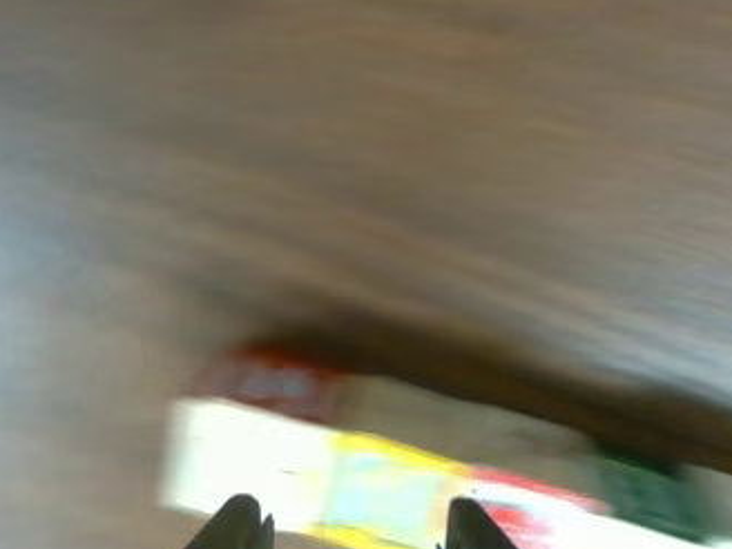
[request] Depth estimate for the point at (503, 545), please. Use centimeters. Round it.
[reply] About 8 centimeters.
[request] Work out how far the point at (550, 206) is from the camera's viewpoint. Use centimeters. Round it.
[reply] Estimated at 17 centimeters.
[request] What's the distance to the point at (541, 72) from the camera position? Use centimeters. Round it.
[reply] 16 centimeters.
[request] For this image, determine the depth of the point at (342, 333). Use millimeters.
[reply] That's 188 millimeters.
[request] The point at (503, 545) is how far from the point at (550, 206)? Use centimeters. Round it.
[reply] It comes to 11 centimeters.
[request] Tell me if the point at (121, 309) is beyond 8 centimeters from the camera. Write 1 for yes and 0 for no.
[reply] 1
